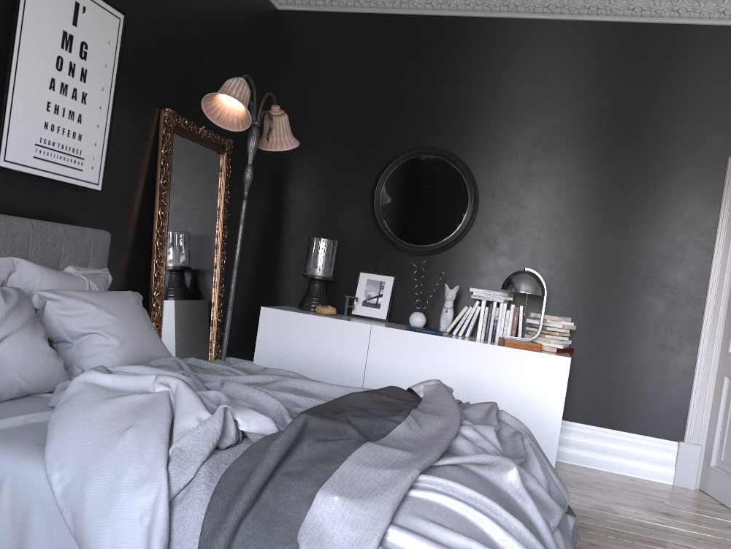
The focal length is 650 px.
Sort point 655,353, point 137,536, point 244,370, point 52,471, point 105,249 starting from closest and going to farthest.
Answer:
point 137,536 → point 52,471 → point 244,370 → point 105,249 → point 655,353

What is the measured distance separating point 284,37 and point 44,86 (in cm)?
295

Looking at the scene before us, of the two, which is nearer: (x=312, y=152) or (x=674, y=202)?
(x=674, y=202)

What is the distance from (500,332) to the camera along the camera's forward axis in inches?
196

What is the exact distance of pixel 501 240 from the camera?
535 cm

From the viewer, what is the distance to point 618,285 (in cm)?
510

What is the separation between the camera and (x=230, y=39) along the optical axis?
521 centimetres

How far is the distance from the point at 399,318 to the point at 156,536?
4.00m

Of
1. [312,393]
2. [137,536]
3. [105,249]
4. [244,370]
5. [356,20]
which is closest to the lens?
[137,536]

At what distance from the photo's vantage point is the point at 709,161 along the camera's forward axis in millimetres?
4961

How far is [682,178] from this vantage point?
501cm

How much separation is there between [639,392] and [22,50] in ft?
15.4

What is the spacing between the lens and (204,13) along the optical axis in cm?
481

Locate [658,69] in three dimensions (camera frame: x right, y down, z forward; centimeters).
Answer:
(228, -159, 508)

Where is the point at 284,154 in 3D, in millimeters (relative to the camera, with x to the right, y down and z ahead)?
(-733, -1082, 5884)

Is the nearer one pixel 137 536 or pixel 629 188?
pixel 137 536

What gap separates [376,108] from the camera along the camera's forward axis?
18.6 ft

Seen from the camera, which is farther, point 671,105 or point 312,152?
point 312,152

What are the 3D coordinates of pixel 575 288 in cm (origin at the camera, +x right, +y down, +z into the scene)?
(168, 11, 518)

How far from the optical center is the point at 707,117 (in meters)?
4.98

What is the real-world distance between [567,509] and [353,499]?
1.35m

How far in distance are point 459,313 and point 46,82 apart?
10.5ft

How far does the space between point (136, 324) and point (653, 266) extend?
385 cm
